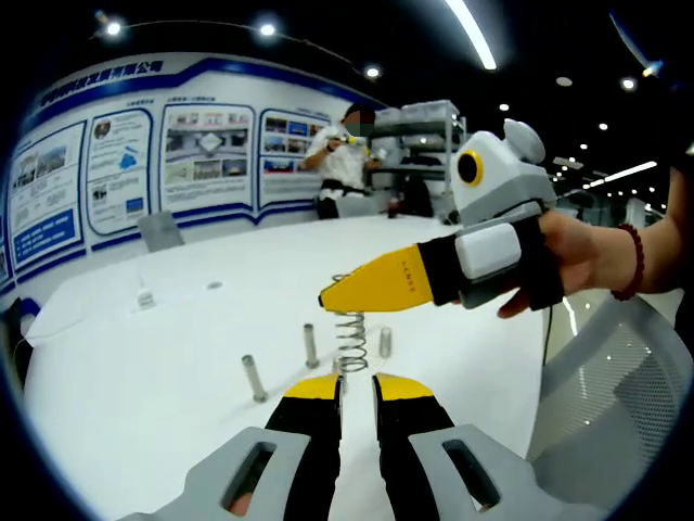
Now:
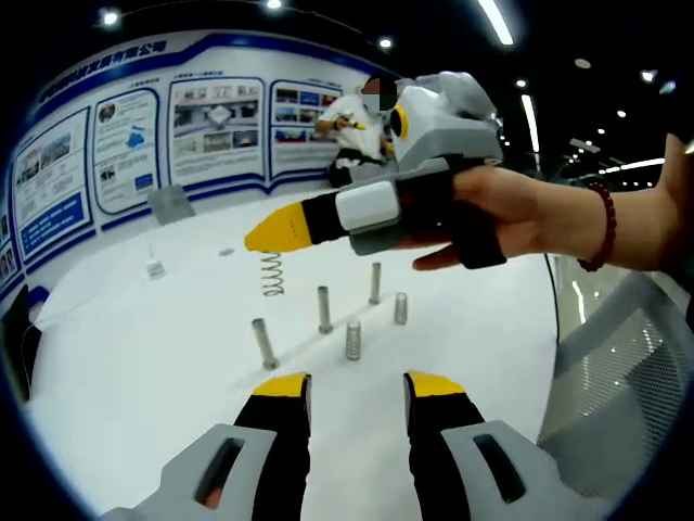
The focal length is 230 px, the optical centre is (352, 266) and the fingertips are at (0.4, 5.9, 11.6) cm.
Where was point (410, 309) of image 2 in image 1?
[394, 343]
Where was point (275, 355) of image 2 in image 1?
[265, 389]
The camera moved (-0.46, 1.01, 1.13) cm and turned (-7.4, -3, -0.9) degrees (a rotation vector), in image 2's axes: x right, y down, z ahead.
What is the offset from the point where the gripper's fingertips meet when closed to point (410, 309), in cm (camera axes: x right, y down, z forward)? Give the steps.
Match in image 1: (394, 343)
Lens distortion: small
Without the rotation = (394, 343) rotated by (7.4, 3, 0.9) degrees = (404, 313)
Shift in x = 404 − 410 = -6 px, too small to triangulate
Depth by eye ≈ 30.0 cm
Right of the camera ≈ 7.8 cm
Down from the camera ≈ 5.9 cm
Offset = (right, down, depth) − fingertips = (7.8, 5.9, 30.0) − (0.4, 5.9, 11.6) = (7.4, 0.0, 18.4) cm
Between the fingers? no
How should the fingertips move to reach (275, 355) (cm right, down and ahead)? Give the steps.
Match in image 1: (265, 389)
Lens distortion: too large to triangulate
Depth by eye ≈ 22.0 cm
Right of the camera ≈ -8.1 cm
Down from the camera ≈ 9.4 cm
Offset = (right, down, depth) − fingertips = (-8.1, 9.4, 22.0) − (0.4, 5.9, 11.6) = (-8.5, 3.5, 10.4) cm
Between the fingers? no
